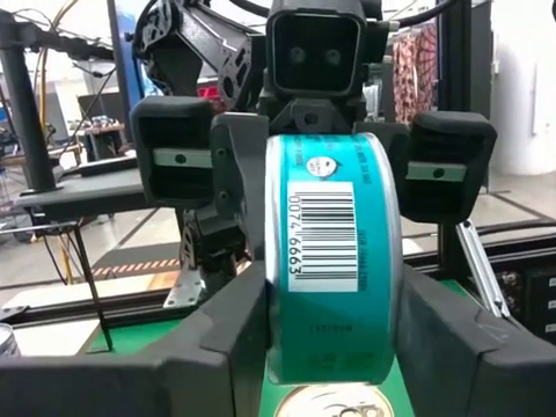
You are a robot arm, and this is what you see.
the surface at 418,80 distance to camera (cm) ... 417.5
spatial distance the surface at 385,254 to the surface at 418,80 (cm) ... 461.1
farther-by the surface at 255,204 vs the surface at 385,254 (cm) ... 5.9
